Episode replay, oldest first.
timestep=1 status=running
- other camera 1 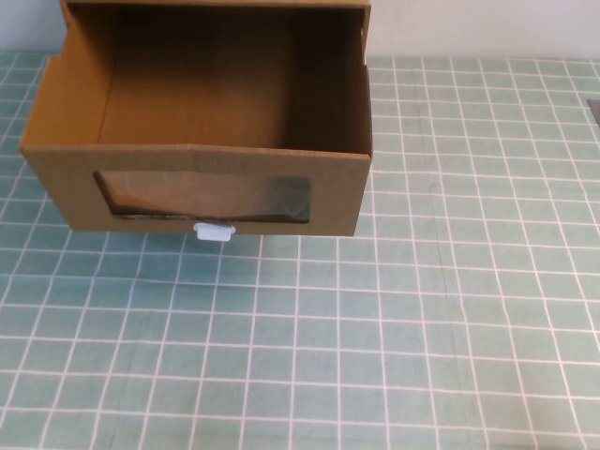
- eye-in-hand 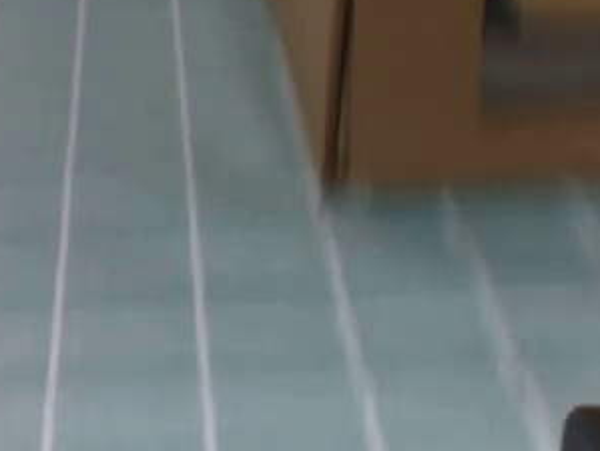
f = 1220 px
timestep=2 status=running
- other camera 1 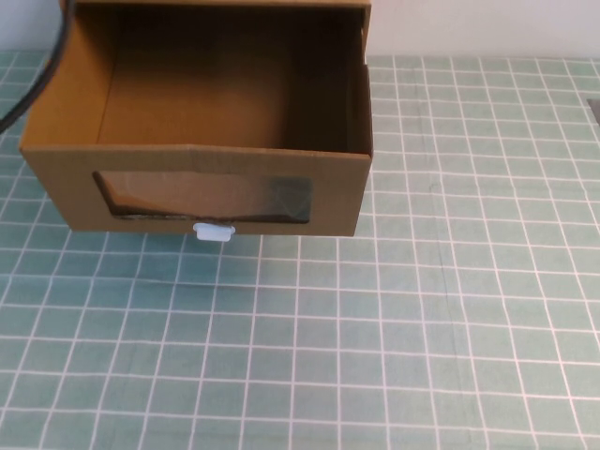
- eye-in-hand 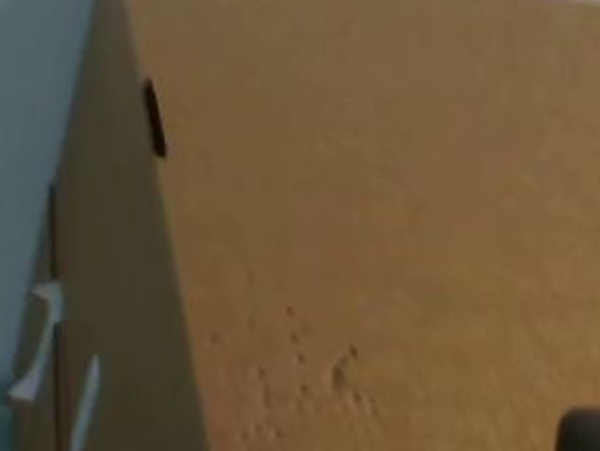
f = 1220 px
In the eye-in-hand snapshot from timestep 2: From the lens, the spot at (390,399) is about 13 inches away.
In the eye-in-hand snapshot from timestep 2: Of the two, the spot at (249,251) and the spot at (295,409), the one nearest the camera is the spot at (295,409).
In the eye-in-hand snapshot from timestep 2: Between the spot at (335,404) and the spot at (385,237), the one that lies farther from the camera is the spot at (385,237).
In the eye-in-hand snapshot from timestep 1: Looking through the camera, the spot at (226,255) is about 17 inches away.
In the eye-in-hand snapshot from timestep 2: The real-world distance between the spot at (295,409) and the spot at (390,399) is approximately 1 inch.
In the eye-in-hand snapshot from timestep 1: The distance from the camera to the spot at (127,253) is 17 inches.
